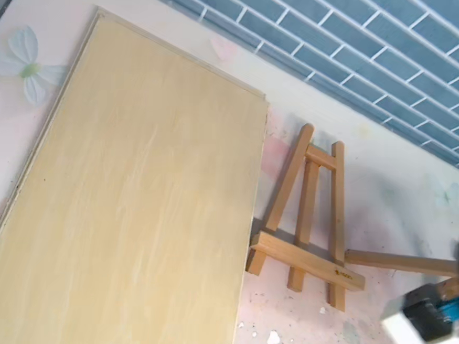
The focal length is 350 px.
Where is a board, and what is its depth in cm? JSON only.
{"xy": [102, 299], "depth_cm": 41.5}
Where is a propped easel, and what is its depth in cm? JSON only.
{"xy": [308, 157], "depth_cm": 63.0}
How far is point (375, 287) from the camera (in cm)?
62.0
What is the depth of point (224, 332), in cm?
46.8
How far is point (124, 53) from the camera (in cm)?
54.2
